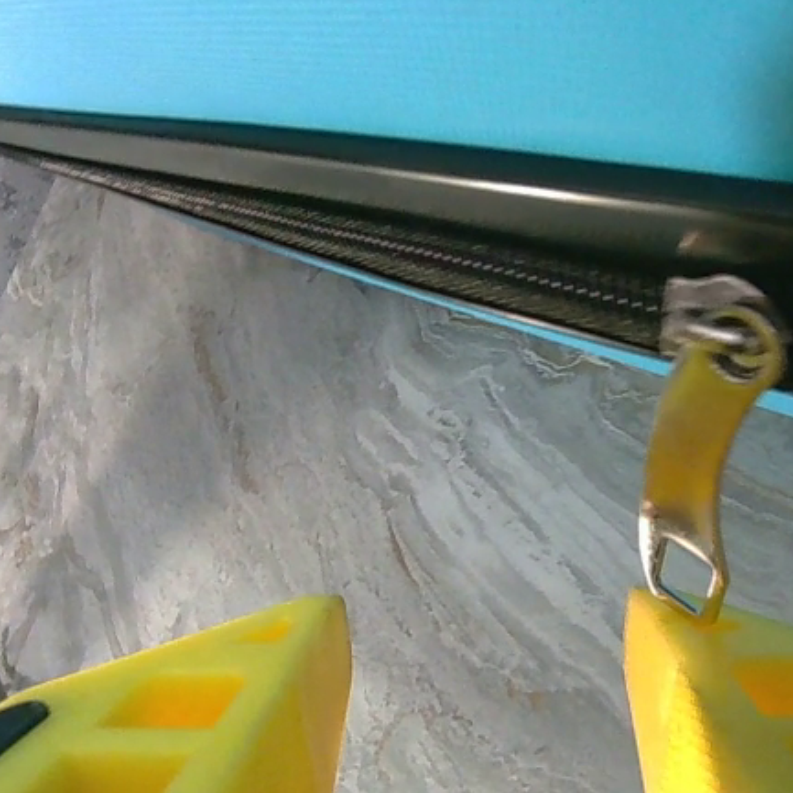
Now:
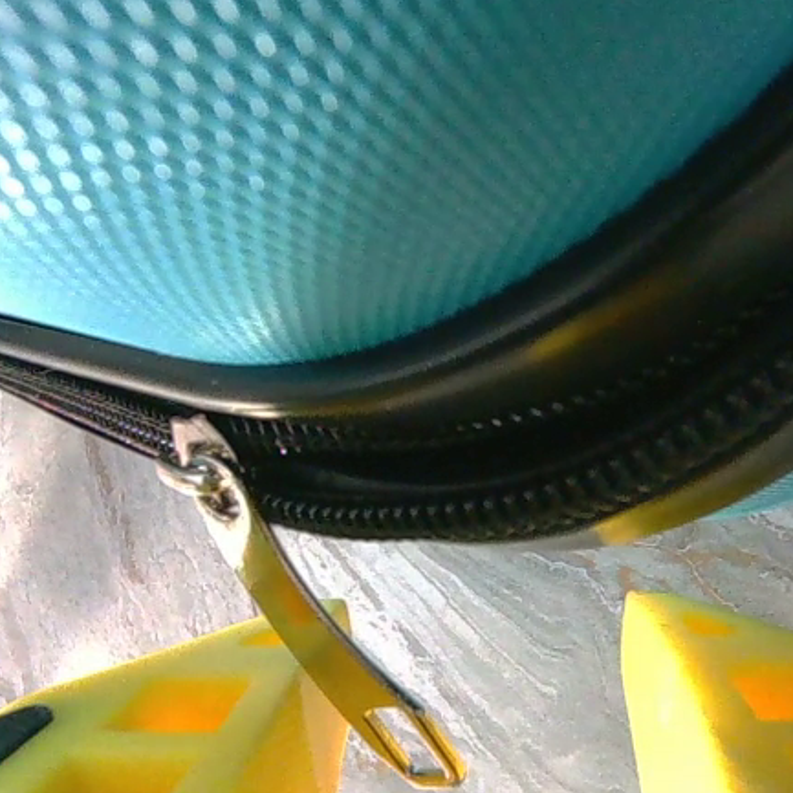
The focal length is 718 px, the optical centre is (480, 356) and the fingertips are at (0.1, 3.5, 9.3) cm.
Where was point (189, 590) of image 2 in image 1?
[312, 505]
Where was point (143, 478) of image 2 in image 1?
[263, 390]
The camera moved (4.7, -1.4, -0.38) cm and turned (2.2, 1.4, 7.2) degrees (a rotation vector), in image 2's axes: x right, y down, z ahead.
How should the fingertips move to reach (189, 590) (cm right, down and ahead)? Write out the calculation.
Match in image 1: (312, 505)
Lens distortion: small
Corrected for the turn = (312, 505) rotated by (-2.2, -1.4, -7.2) degrees = (314, 556)
Disparity in x = 314 - 189 = 125 px
Pixels from centre = 314 - 480 = -166 px
Depth = (focal length * move right - pixels from centre * move ahead) / disparity = (718 * 4.7 - (-166) * (-0.38)) / 125 = (3374.6 - 63.08) / 125 = 3311.52 / 125 = 26.5 cm
Right of the camera = (x - centre x) * depth / focal length = (189 - 480) * 26.5 / 718 = -10.7 cm
Down from the camera = (y - centre y) * depth / focal length = (590 - 356) * 26.5 / 718 = 8.6 cm
From the fingertips = (right, down, depth) - fingertips = (-10.7, 8.6, 26.5) - (0.1, 3.5, 9.3) = (-10.8, 5.1, 17.2) cm
If I closed now, would that point be between the fingertips? no
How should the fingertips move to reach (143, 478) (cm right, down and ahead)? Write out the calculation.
Match in image 1: (263, 390)
Lens distortion: small
Corrected for the turn = (263, 390) rotated by (-2.2, -1.4, -7.2) degrees = (251, 446)
Disparity in x = 251 - 143 = 108 px
Pixels from centre = 251 - 480 = -229 px
Depth = (focal length * move right - pixels from centre * move ahead) / disparity = (718 * 4.7 - (-229) * (-0.38)) / 108 = (3374.6 - 87.02) / 108 = 3287.58 / 108 = 30.4 cm
Right of the camera = (x - centre x) * depth / focal length = (143 - 480) * 30.4 / 718 = -14.3 cm
Down from the camera = (y - centre y) * depth / focal length = (478 - 356) * 30.4 / 718 = 5.2 cm
From the fingertips = (right, down, depth) - fingertips = (-14.3, 5.2, 30.4) - (0.1, 3.5, 9.3) = (-14.4, 1.7, 21.1) cm
If I closed now, would that point be between the fingertips? no
